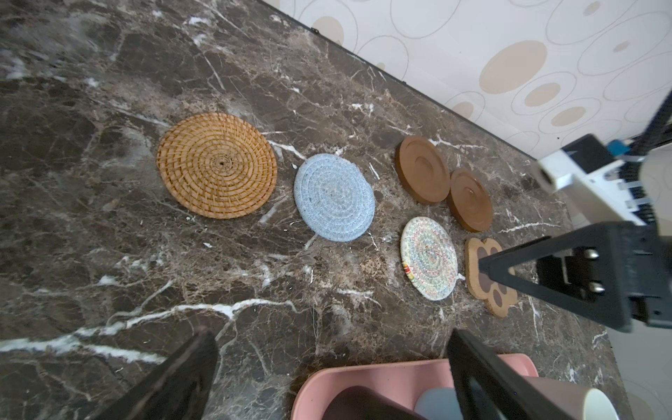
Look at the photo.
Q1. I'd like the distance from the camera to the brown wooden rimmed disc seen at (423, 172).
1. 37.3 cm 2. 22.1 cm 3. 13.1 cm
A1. 1

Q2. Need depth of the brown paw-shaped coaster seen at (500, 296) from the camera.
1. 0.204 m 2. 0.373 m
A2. 2

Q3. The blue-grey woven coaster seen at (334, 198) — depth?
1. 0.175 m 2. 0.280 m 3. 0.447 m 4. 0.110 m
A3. 2

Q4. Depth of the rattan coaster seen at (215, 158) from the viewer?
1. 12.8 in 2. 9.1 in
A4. 2

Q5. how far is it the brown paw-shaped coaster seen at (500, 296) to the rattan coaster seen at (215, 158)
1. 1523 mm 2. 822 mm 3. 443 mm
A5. 3

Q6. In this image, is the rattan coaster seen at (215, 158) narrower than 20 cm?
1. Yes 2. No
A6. 1

